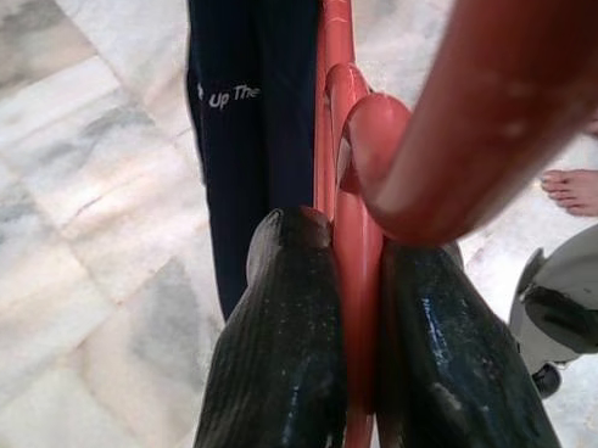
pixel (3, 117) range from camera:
107.2 cm.
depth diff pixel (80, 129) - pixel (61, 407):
17.8 cm.
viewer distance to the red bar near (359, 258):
8.2 cm.
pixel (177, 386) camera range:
85.9 cm.
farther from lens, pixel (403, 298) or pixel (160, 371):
Pixel (160, 371).
